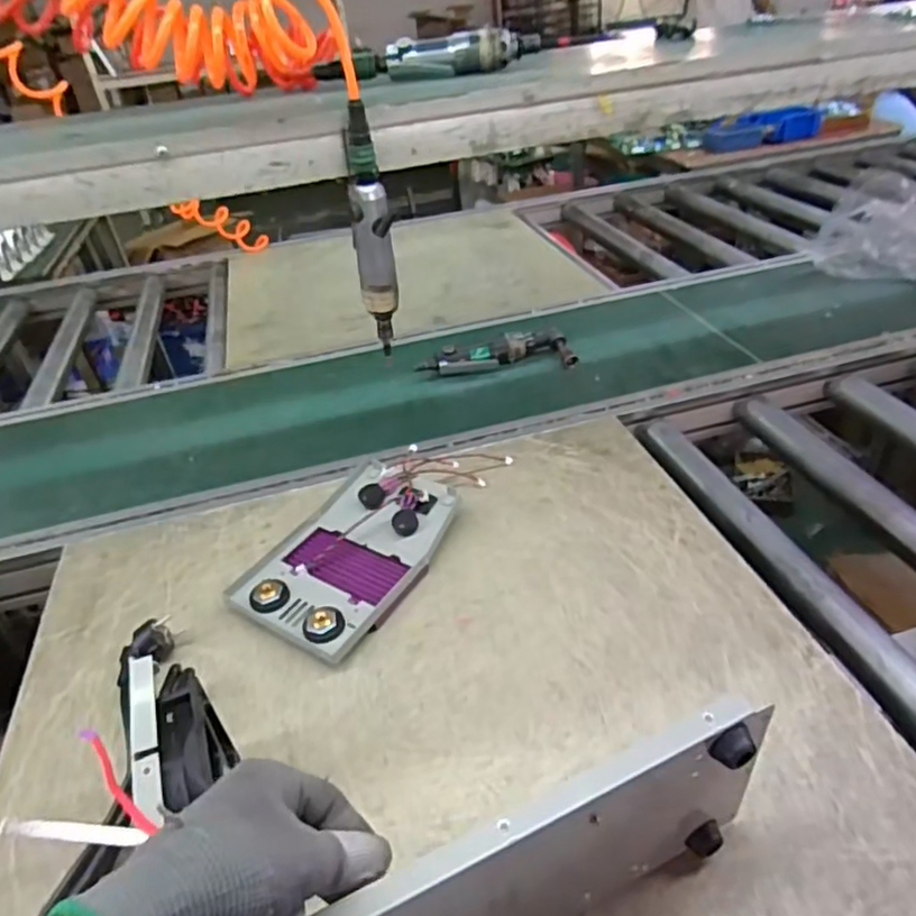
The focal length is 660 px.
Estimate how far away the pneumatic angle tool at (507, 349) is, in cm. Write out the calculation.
Edge pixels: (416, 370), (578, 356)
Actual span parallel to the image plane ≈ 24.9 cm
Span in pixels = √((578 − 416)² + (370 − 356)²) = 163 px
Depth = focal length × actual span ÷ span in pixels = 660 × 24.9 ÷ 163 = 100.8 cm
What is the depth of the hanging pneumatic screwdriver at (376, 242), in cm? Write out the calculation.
Edge pixels: (358, 99), (387, 355)
Actual span parallel to the image plane ≈ 27.7 cm
Span in pixels = √((387 − 358)² + (355 − 99)²) = 258 px
Depth = focal length × actual span ÷ span in pixels = 660 × 27.7 ÷ 258 = 70.9 cm
